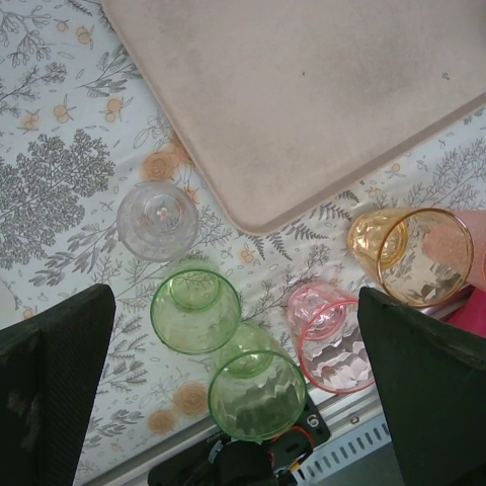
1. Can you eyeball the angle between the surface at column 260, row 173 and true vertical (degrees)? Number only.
90
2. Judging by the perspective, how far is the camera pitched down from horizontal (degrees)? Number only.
76
